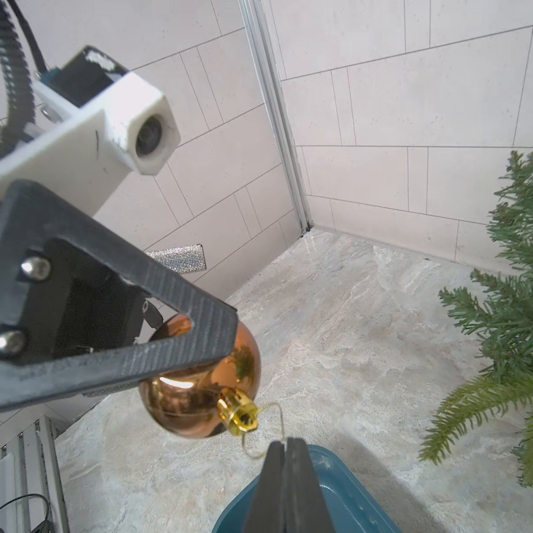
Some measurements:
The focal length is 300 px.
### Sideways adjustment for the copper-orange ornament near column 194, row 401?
Left by 3.3 centimetres.

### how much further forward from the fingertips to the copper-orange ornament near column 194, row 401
1.6 centimetres.

